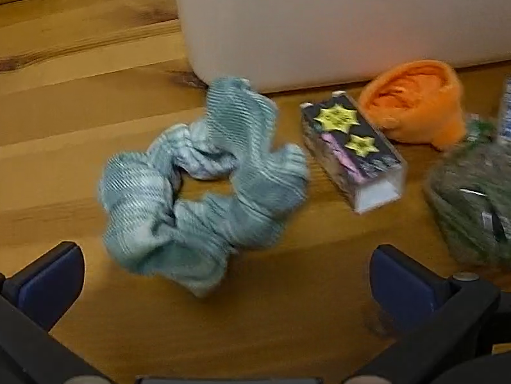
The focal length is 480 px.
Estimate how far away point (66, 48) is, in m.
0.311
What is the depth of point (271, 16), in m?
0.208
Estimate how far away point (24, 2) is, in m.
0.375
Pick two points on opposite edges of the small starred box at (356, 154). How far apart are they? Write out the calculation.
Actual size ~ 5.4 cm
Edge pixels: (318, 102), (390, 201)
Size in pixels = sqrt((390 - 318)**2 + (201 - 102)**2) = 122 px
